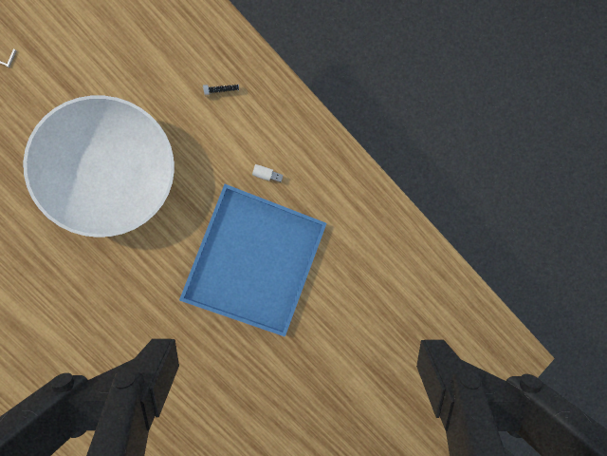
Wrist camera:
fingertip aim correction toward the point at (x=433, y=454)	15 cm right / 34 cm down
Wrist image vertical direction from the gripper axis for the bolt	up
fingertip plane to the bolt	34 cm
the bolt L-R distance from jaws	9 cm left
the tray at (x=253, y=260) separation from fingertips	30 cm
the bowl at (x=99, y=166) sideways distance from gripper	21 cm left
